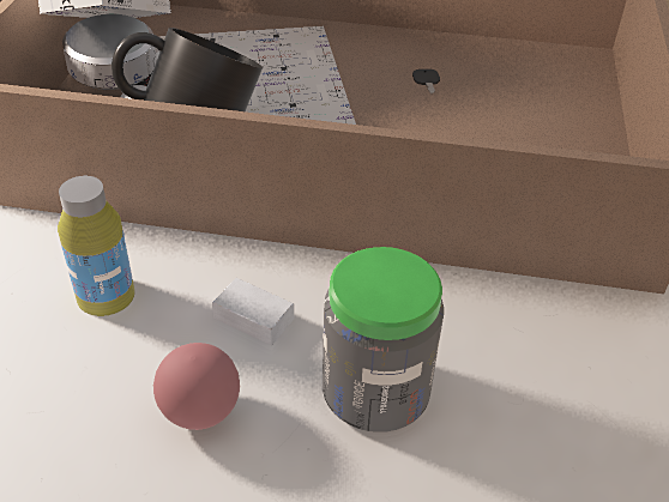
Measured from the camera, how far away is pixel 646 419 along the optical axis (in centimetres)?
56.8

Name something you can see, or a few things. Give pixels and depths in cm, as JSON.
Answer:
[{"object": "jar", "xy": [380, 338], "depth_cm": 48.9}, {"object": "can", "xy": [98, 48], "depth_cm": 75.9}, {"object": "bottle", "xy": [94, 248], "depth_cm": 57.9}, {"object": "key", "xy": [426, 78], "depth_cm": 87.7}]

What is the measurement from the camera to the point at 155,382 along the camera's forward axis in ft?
1.743

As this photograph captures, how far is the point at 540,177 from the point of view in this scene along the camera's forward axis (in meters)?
0.602

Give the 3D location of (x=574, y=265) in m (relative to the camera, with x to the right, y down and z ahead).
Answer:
(0.190, 0.011, 0.653)

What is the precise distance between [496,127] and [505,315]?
252mm

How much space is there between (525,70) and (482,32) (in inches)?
3.30

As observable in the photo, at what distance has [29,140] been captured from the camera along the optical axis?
66.1 centimetres

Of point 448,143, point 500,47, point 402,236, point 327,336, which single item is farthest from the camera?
point 500,47

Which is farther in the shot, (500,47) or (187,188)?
(500,47)

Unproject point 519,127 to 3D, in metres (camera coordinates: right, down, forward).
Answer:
(0.184, -0.123, 0.818)

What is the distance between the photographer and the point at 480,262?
668 mm

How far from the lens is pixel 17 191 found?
701 mm

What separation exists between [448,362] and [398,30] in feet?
1.618

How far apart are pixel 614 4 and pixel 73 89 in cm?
59.0

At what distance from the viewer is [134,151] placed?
65.0 cm

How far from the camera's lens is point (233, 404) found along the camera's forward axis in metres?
0.536

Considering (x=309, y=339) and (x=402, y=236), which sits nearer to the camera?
(x=309, y=339)
